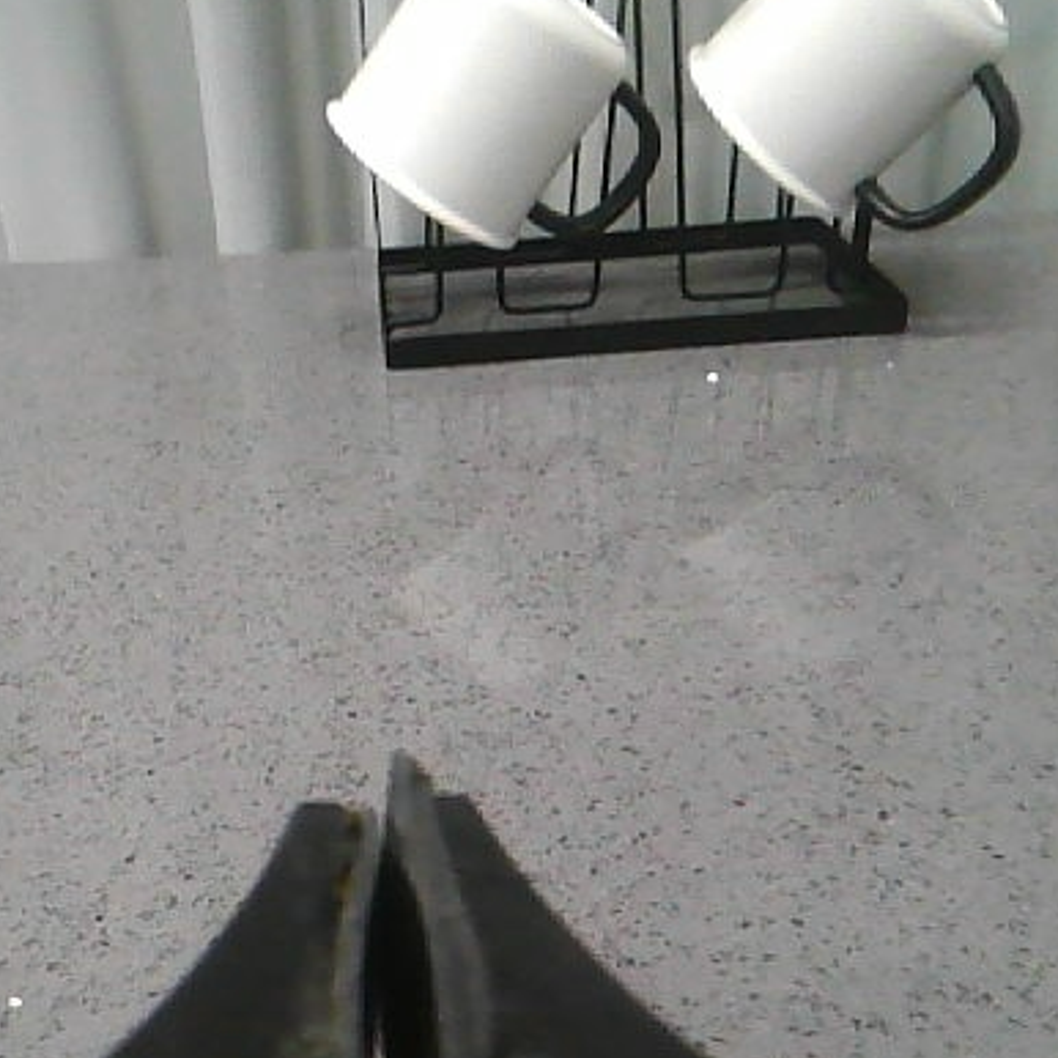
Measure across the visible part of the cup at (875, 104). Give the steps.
Real span ~ 11.2 cm
Edges: (705, 104), (1012, 104)
Span in the image = 1012 - 705 = 307 px
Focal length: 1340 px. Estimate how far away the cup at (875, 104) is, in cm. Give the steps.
Depth = focal length * real span / span in the image = 1340 * 11.2 / 307 = 48.9 cm
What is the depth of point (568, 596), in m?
0.418
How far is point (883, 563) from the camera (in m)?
0.423
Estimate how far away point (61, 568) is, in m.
0.454
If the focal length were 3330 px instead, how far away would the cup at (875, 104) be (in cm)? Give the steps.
Depth = focal length * real span / span in the image = 3330 * 11.2 / 307 = 121.5 cm
